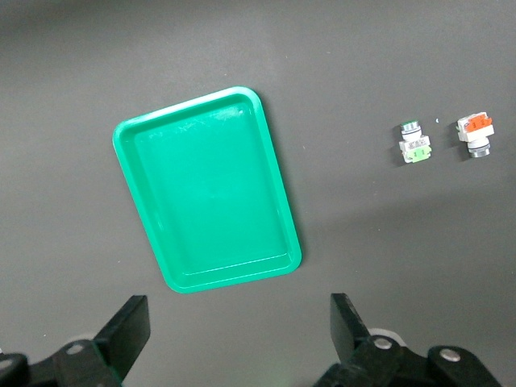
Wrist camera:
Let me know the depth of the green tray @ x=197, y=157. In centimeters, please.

approx. 54.9 cm

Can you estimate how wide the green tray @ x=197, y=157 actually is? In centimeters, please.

approx. 26.0 cm

